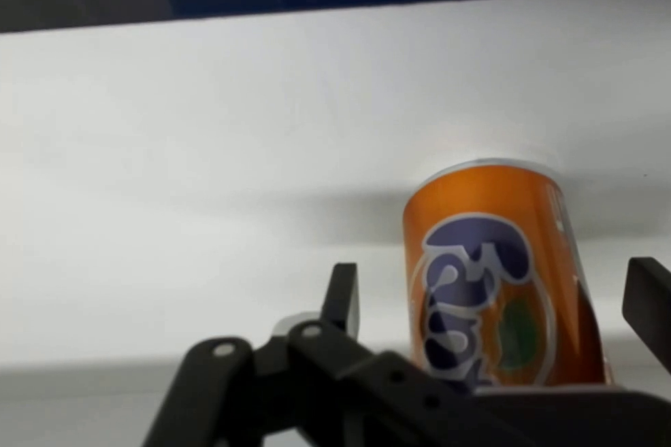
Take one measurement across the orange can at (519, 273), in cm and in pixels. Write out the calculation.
Actual size ≈ 5.2 cm
Opposite edges: (407, 282), (581, 269)
Size in the image = √((581 - 407)² + (282 - 269)²) = 174 px
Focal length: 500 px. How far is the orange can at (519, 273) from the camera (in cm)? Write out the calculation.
Distance = focal length · actual size / size in the image = 500 · 5.2 / 174 = 14.9 cm
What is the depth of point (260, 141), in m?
0.151
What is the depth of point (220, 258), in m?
0.203
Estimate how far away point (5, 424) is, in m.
0.364
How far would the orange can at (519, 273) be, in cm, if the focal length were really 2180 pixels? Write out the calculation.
Distance = focal length · actual size / size in the image = 2180 · 5.2 / 174 = 65.1 cm
